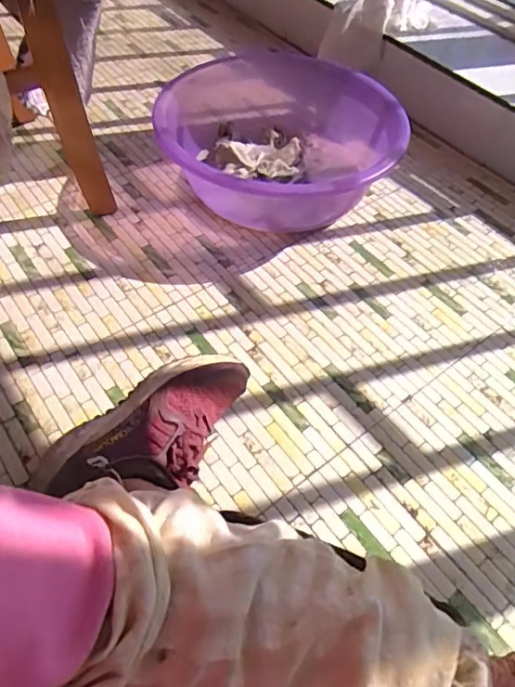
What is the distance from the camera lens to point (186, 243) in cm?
83.8

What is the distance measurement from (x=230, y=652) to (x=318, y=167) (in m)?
0.85

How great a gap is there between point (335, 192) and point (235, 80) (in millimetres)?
488

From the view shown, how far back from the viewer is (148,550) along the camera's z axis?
240 millimetres

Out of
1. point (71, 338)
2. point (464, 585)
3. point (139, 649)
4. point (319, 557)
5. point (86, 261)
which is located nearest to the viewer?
point (139, 649)

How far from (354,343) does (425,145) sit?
0.51 meters

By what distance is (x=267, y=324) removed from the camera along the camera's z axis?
2.446 feet

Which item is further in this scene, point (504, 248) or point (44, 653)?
point (504, 248)

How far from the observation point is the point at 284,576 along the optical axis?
0.28 m

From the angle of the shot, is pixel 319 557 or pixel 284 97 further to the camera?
pixel 284 97

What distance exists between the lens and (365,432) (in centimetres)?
65.1

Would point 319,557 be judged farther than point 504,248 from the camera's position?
No

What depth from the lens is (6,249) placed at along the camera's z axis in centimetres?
82.0

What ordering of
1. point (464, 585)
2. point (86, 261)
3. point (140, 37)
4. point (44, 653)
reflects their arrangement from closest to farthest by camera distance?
point (44, 653) < point (464, 585) < point (86, 261) < point (140, 37)

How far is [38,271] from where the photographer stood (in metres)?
0.80

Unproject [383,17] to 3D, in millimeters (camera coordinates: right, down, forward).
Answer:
(253, -655, 1023)

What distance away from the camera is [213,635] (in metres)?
0.24

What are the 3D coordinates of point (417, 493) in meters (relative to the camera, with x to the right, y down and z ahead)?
(0.179, 0.166, 0.610)

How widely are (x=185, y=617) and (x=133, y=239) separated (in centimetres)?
68.7

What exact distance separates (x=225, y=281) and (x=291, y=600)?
0.57 metres

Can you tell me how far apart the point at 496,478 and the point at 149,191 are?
68.7 cm

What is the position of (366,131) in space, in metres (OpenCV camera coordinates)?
(0.197, -0.381, 0.931)

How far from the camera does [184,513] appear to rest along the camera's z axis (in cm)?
27.5
